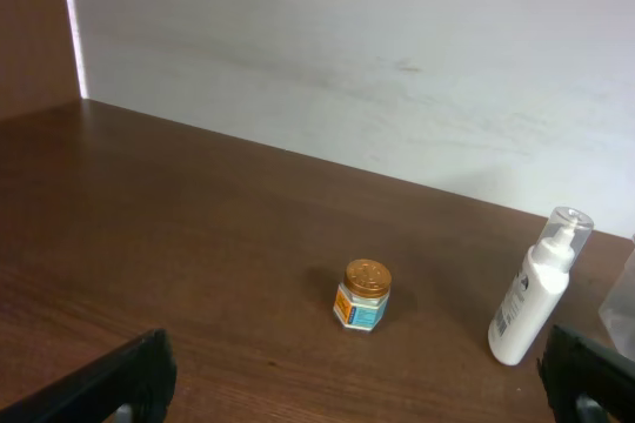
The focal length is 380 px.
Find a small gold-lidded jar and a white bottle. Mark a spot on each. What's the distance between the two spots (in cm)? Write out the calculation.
Small gold-lidded jar: at (362, 295), depth ≈ 30.3 cm
White bottle: at (540, 282), depth ≈ 28.1 cm
Offset across the image ≈ 13.2 cm
Depth offset = 30.3 - 28.1 = 2.2 cm
Distance = sqrt(offset across the image^2 + depth offset^2) = sqrt(13.2^2 + 2.2^2) = 13.4 cm
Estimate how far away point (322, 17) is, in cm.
53.9
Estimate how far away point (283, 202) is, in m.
0.489
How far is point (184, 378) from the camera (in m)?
0.255
